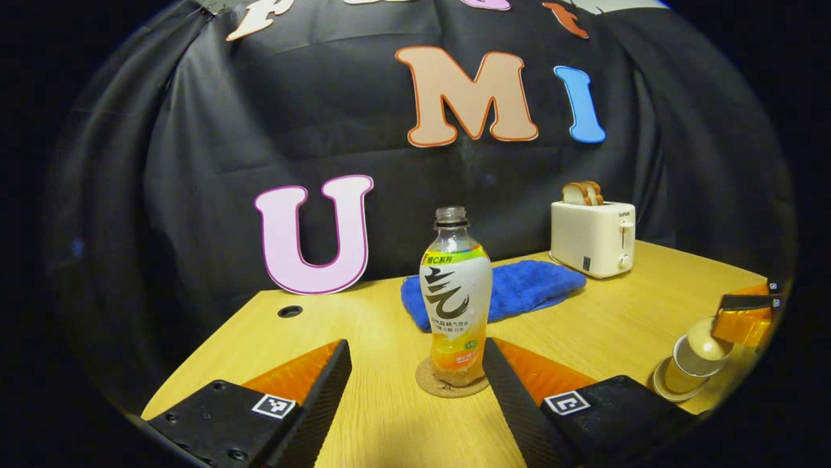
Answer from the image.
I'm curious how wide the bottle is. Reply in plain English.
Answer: Probably around 51mm.
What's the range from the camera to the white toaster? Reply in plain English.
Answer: 398mm from the camera.
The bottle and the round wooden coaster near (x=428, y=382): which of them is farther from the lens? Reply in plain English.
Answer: Probably the round wooden coaster.
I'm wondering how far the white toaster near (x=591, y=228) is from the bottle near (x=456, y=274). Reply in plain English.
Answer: Approximately 385mm.
